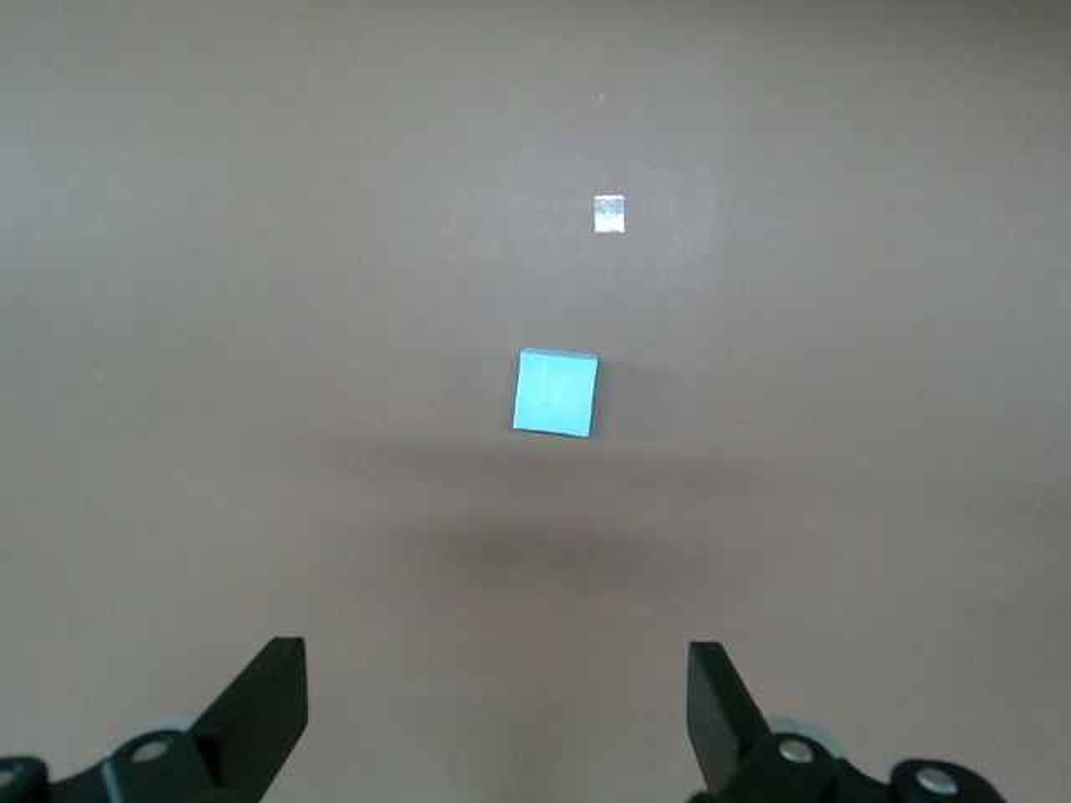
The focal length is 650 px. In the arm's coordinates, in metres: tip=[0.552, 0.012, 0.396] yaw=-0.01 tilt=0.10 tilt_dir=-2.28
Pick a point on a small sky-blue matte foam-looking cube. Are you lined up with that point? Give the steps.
Small sky-blue matte foam-looking cube: pixel (556, 380)
Where the gripper would land: (557, 413)
Error right in the image: about 0.000 m
Error up in the image: about 0.025 m
Image right, in the arm's axes = (cos(yaw), sin(yaw)) = (cos(-0.01), sin(-0.01)) = (1.000, -0.010)
Image up, in the arm's axes = (-sin(yaw), cos(yaw)) = (0.010, 1.000)
Move = error right * image right + error up * image up = 0.000 * (1.000, -0.010) + 0.025 * (0.010, 1.000) = (0.000, 0.025) m
New position = tip + move = (0.552, 0.012) + (0.000, 0.025) = (0.552, 0.037) m
Distance to move = sqrt(0.000^2 + 0.025^2) = 0.025 m
Lined up (within 0.02 m)? 0.025 >= 0.02, so no
